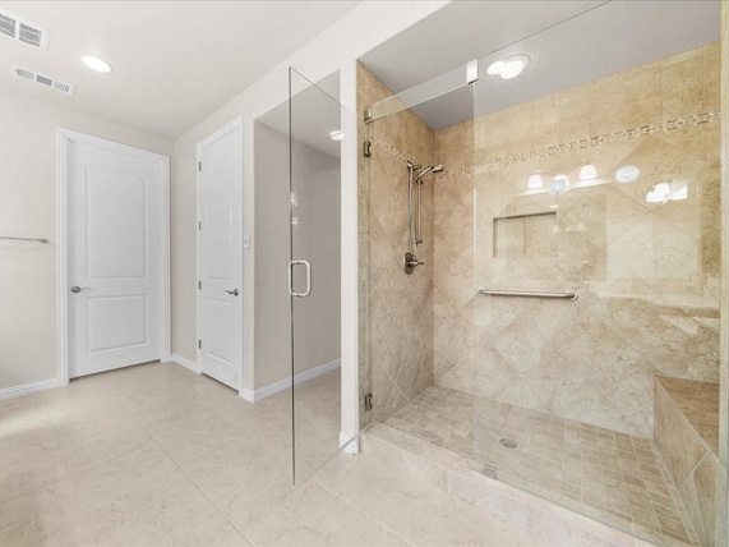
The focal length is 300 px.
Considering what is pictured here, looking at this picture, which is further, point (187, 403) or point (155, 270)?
point (155, 270)

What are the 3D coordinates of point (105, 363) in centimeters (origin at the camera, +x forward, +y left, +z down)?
(282, 254, 88)

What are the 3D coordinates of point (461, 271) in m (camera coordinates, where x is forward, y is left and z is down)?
(2.45, -0.79, -0.01)

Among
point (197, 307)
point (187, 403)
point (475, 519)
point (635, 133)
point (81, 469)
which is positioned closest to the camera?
point (475, 519)

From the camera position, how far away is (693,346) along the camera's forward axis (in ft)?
5.41

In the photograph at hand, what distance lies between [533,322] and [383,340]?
3.59 feet

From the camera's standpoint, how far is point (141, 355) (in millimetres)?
3045

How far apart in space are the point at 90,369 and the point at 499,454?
3494 mm

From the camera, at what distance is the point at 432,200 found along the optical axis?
99.1 inches

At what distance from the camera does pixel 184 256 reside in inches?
121

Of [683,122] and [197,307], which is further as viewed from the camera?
[197,307]

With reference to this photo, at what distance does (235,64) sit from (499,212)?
7.19ft

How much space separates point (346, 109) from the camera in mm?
1670

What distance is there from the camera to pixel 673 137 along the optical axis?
169 cm

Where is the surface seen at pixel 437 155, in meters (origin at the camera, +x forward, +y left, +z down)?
(2.54, -0.61, -1.00)

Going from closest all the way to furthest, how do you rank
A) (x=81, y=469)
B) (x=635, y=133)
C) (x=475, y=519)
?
(x=475, y=519)
(x=81, y=469)
(x=635, y=133)

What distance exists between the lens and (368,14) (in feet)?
5.30

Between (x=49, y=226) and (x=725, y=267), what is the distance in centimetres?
408

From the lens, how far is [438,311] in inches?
100

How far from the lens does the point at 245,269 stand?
2407 mm

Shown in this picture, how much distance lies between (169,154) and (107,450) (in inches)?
114

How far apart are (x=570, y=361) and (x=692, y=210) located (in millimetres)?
1056

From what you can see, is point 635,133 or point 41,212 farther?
point 41,212
